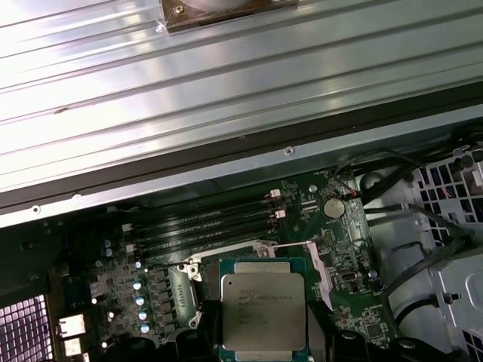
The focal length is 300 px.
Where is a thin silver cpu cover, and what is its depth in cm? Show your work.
Pixel: (262, 303)
Edges: (222, 312), (305, 312)
Size in pixels = 305 − 222 = 83 px
Actual size ≈ 4.0 cm
Distance = focal length × actual size ÷ size in pixels = 300 × 4.0 ÷ 83 = 14.5 cm
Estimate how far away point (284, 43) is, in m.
0.339
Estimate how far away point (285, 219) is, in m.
0.296
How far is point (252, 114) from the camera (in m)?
0.333
